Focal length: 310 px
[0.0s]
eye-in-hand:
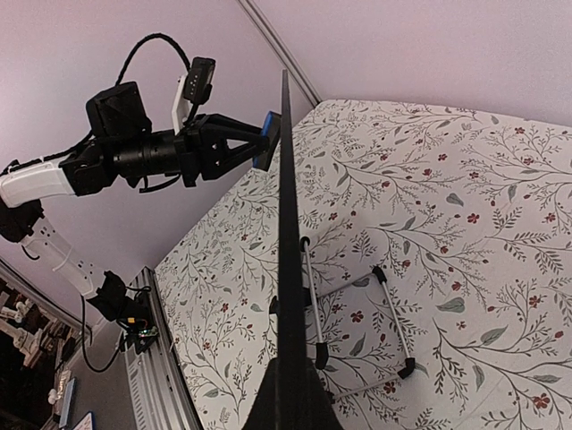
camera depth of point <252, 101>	84.2 centimetres
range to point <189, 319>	55.4 centimetres
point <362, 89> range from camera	72.7 centimetres
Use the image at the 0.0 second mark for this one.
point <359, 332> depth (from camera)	34.8 centimetres
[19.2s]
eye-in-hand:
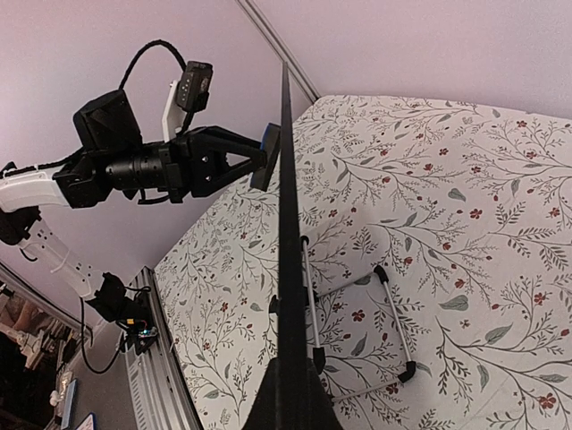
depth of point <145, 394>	47.0 centimetres
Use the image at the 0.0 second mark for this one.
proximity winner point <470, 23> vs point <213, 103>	point <470, 23>
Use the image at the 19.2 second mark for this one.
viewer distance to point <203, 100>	30.5 centimetres
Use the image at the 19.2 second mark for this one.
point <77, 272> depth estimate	49.5 centimetres
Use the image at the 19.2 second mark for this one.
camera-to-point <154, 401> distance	44.5 centimetres
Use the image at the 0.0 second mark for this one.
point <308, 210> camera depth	57.0 centimetres
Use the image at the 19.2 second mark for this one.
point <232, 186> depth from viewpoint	81.5 centimetres
